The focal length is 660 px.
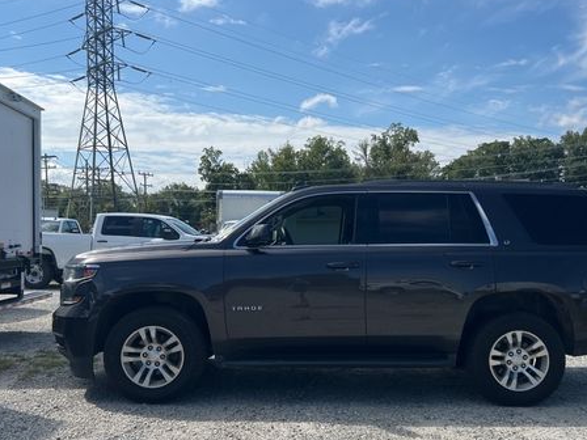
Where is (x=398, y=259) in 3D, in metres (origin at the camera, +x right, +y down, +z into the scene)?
(0.95, 0.36, 5.91)

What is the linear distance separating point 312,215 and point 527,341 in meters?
2.28

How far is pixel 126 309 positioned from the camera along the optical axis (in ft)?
20.4

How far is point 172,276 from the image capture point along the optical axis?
5.97 m

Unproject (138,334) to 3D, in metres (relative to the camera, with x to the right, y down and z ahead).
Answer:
(-1.40, 1.04, 6.01)

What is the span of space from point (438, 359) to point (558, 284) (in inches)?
50.7

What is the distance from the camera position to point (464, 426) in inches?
207

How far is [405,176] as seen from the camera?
7916cm

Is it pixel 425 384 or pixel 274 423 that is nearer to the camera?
pixel 274 423

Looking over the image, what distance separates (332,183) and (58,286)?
12731 millimetres

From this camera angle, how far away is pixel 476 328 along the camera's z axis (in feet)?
19.6

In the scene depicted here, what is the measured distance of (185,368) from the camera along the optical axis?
5.94m

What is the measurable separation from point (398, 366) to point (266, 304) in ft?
4.26

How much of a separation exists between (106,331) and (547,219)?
4240 millimetres

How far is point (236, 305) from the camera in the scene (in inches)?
233

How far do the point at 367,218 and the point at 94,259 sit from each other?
2546 mm

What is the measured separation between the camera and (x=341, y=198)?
6228 millimetres

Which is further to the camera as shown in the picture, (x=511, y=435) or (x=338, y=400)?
(x=338, y=400)

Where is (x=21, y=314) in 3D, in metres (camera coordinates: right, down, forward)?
(-4.83, 1.70, 11.97)

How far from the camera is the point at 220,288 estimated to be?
5936 millimetres

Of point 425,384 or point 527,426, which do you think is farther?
point 425,384
